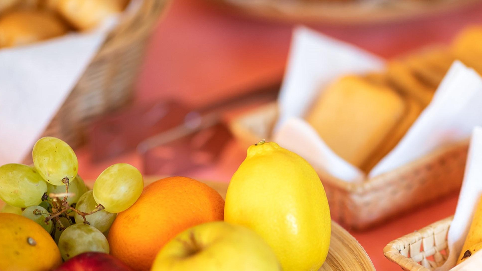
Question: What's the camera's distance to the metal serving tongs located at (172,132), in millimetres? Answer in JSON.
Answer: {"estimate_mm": 774}

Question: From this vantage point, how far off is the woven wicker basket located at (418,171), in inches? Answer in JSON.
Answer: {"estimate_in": 27.1}

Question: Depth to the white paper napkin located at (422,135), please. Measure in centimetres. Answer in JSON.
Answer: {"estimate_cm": 70.0}

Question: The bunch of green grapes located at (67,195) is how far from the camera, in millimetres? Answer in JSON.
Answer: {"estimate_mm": 570}

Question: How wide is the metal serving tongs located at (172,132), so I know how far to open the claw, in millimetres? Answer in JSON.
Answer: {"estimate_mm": 58}

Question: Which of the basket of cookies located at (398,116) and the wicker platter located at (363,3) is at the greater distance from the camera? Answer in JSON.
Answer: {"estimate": "wicker platter"}

